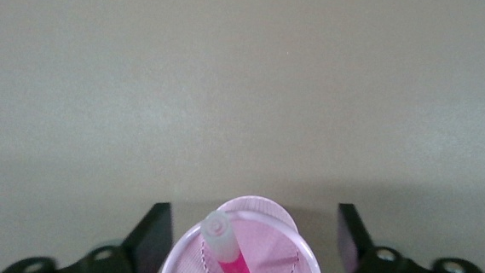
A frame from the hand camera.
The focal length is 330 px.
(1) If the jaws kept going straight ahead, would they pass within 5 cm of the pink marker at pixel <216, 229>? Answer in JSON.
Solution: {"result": true}
